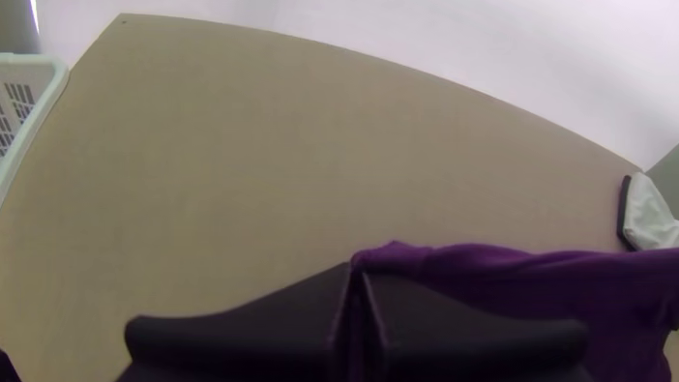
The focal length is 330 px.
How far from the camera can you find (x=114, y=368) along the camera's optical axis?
0.180 m

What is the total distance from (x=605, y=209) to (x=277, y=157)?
1.825 feet

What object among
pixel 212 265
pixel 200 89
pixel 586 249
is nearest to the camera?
pixel 212 265

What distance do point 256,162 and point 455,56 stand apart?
45.3 cm

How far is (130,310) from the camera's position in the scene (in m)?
0.209

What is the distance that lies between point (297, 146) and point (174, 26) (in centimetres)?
27.1

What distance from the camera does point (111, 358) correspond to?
0.603ft

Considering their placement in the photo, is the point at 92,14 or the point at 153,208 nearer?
the point at 153,208

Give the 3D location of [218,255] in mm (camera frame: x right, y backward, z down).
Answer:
(-98, -255, 53)

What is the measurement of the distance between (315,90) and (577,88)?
61.6cm

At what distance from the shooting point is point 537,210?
1.293 ft

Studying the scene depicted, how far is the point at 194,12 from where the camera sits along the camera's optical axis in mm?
498

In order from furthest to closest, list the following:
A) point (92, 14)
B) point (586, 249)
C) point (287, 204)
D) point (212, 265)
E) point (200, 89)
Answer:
point (92, 14) > point (586, 249) > point (200, 89) > point (287, 204) > point (212, 265)

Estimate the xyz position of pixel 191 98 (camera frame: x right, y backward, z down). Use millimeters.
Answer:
(-162, -330, -100)

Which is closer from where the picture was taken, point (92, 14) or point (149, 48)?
point (149, 48)

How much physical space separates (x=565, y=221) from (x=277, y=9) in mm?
571

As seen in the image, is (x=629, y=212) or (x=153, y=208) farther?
(x=629, y=212)

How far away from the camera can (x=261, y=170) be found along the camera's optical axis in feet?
1.012

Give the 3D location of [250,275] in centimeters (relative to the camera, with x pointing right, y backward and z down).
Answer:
(-7.1, -25.5, 6.7)

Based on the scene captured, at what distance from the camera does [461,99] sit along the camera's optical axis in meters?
0.473

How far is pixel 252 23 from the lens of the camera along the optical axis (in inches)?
20.66

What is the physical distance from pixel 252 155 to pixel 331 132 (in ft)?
0.298

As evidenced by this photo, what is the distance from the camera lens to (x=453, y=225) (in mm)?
338
